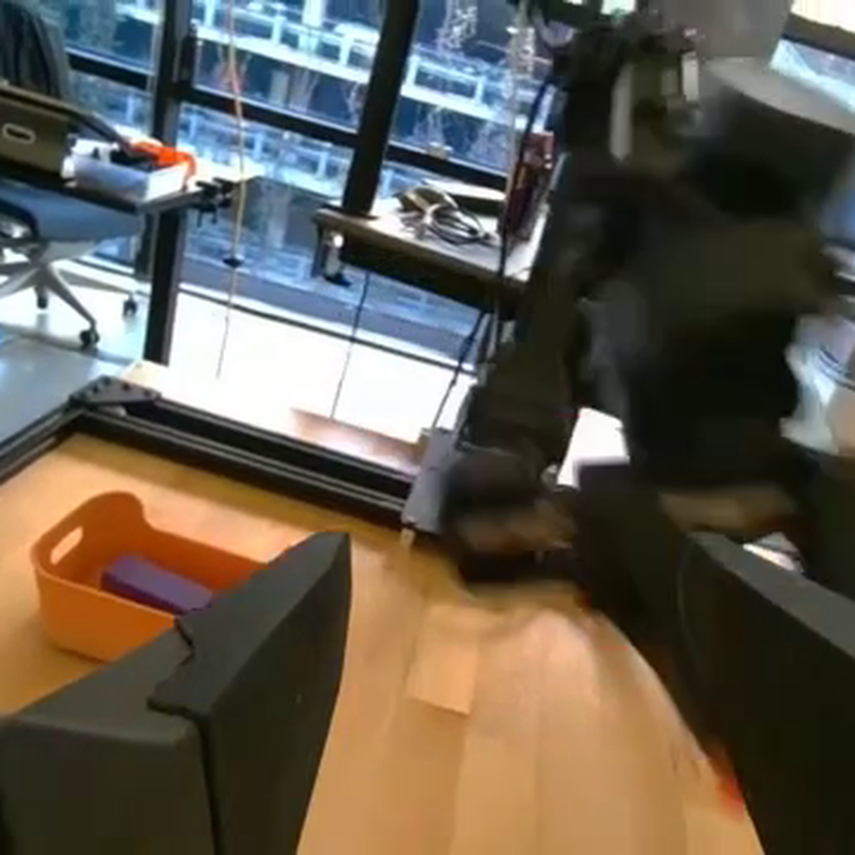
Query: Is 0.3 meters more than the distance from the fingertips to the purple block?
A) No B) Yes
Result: A
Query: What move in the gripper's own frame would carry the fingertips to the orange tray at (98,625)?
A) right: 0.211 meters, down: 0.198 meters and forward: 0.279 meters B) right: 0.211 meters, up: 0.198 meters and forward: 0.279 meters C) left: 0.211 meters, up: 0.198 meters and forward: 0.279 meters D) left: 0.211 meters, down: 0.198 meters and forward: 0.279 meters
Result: D
